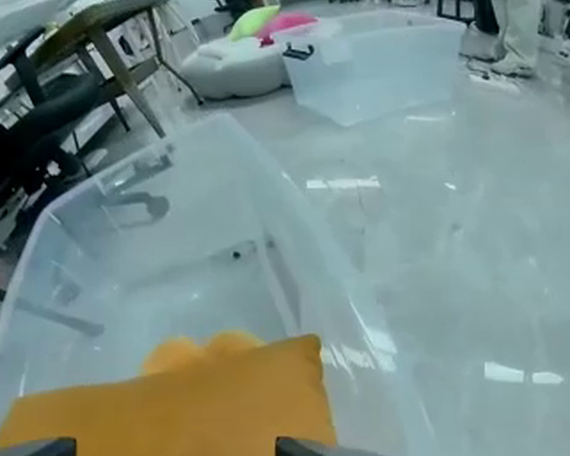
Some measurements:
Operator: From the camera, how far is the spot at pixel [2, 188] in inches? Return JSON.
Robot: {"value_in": 17.4}
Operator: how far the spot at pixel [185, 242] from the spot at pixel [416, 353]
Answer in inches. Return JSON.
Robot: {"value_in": 20.3}
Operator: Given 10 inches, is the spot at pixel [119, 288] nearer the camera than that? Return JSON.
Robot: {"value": false}
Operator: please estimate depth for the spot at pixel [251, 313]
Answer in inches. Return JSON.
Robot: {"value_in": 20.1}
